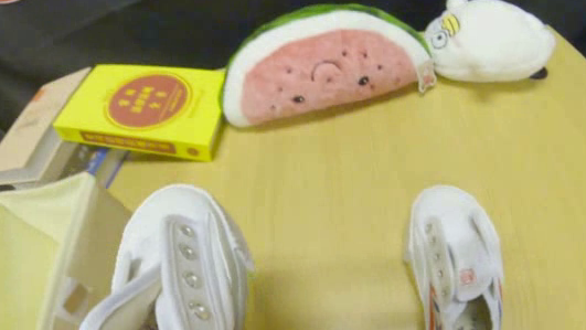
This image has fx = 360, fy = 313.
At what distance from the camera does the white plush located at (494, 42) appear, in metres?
Approx. 0.403 m.
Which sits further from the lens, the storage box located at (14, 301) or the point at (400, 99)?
The point at (400, 99).
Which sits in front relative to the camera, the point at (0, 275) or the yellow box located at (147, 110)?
The point at (0, 275).
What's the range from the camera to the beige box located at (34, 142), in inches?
Approx. 18.7 in.
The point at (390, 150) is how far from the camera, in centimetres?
Approx. 44.9 cm.
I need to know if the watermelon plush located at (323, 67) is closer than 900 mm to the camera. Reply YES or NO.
YES.
